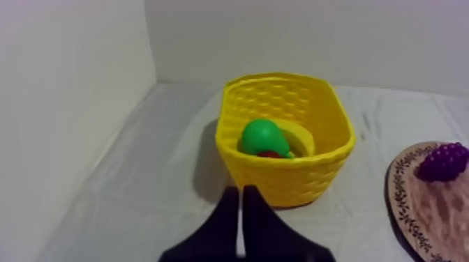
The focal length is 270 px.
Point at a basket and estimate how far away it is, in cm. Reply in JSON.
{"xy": [292, 97], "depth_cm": 50.5}
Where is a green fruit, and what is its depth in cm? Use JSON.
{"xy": [262, 139], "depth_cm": 43.3}
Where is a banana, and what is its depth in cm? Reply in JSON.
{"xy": [299, 136], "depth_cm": 46.5}
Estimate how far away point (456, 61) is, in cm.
55.7
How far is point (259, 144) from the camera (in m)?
0.433
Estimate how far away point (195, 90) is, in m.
0.691
